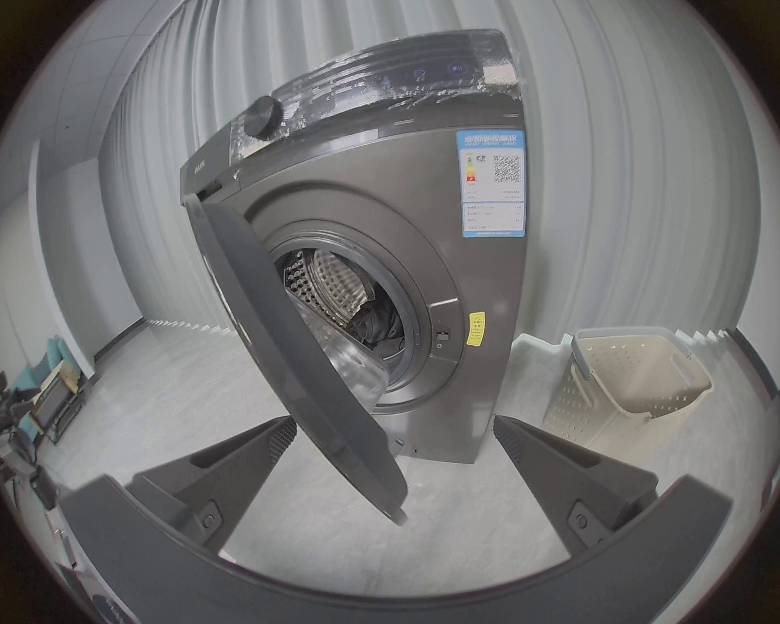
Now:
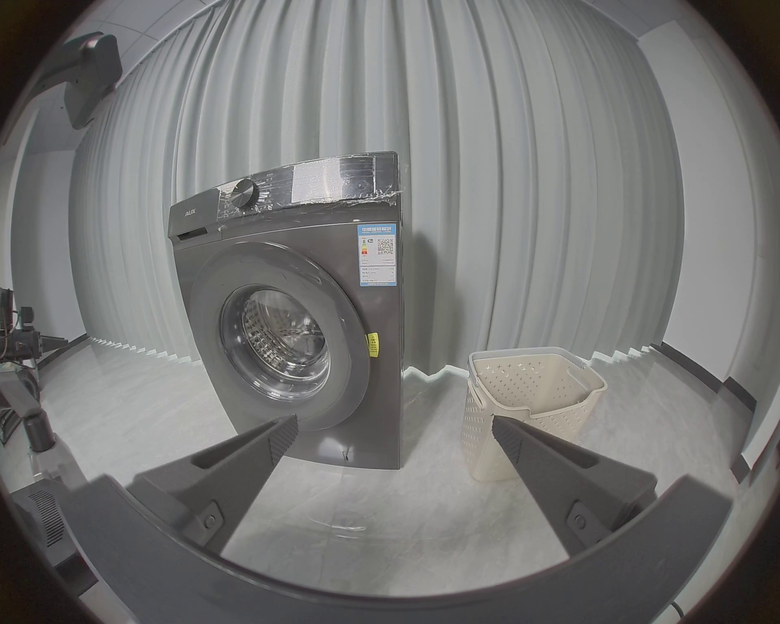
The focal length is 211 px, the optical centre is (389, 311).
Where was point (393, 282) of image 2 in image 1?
[519, 230]
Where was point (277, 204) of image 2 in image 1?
[312, 117]
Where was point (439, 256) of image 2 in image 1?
hidden
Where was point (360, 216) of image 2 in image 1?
[460, 117]
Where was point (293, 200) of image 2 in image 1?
[337, 106]
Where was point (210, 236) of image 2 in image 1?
[226, 189]
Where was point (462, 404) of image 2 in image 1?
[545, 386]
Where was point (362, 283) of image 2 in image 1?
[467, 232]
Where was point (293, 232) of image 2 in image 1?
[344, 156]
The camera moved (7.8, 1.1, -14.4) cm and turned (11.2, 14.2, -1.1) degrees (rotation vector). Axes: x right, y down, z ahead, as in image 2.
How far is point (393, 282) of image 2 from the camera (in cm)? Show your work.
In image 1: (519, 230)
Lens distortion: too large to triangulate
Depth ≈ 37.9 cm
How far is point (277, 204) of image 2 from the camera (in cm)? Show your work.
In image 1: (312, 117)
Lens distortion: too large to triangulate
Depth ≈ 33.4 cm
